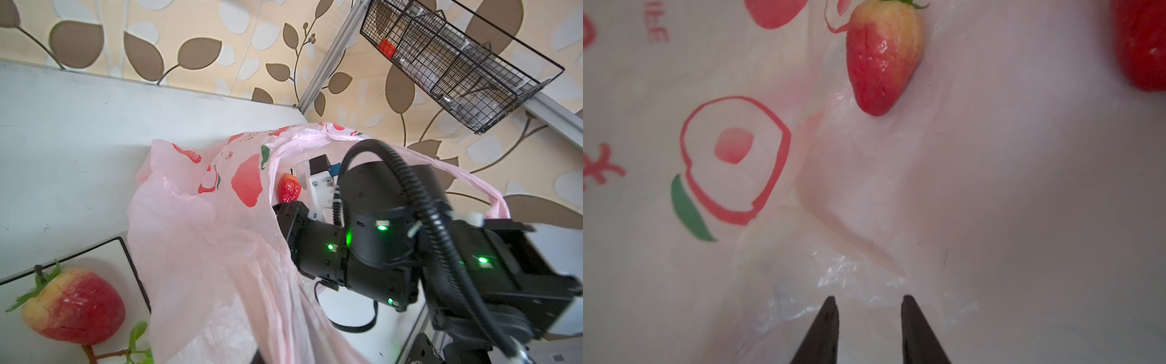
How far into the scene is the small red-and-cream plastic strawberry at (883, 53), counting from the camera? Answer in a sentence. The range from the camera to the small red-and-cream plastic strawberry at (883, 53) is 0.138 m.
Give the depth of the spot at (919, 66) relative to the camera. Answer in a sentence. The spot at (919, 66) is at a depth of 0.169 m.
how much further is the spot at (879, 219) than the spot at (990, 327) from the cam
Answer in a sentence. The spot at (879, 219) is farther from the camera than the spot at (990, 327) by 0.045 m.
What is the Euclidean distance between the small red-and-cream plastic strawberry at (883, 53) and the spot at (990, 327)? Answer in a sentence. Going straight from the small red-and-cream plastic strawberry at (883, 53) to the spot at (990, 327) covers 0.162 m.
Say which is nearer to the lens: the spot at (977, 315) or the spot at (872, 211). Answer in a sentence. For the spot at (977, 315) versus the spot at (872, 211), closer to the camera is the spot at (977, 315).
